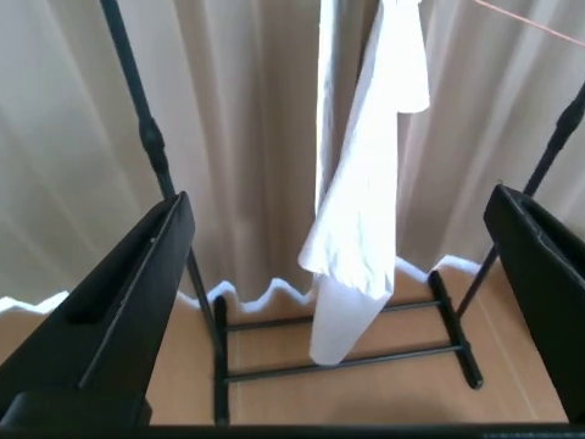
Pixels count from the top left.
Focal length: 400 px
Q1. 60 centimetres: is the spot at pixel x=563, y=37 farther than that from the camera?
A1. yes

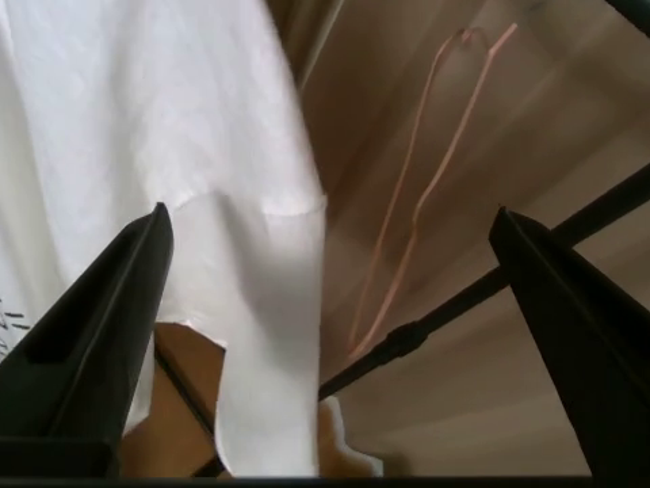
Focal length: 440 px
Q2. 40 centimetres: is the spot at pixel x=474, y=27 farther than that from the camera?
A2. yes

